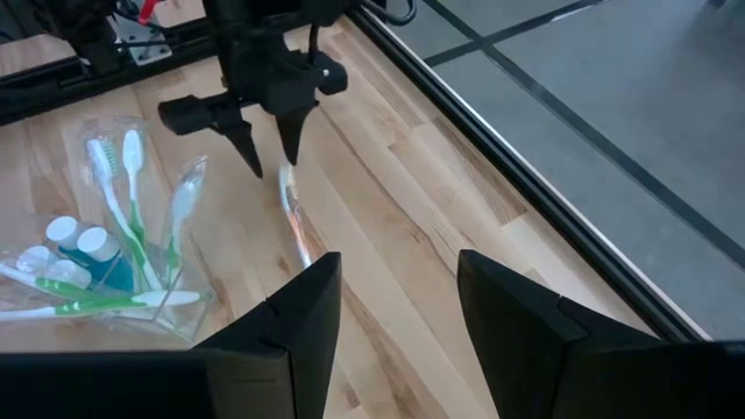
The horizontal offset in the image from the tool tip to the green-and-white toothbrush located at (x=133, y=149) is 18.7cm to the left.
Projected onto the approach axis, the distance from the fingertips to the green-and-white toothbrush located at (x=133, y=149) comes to 18.3cm.
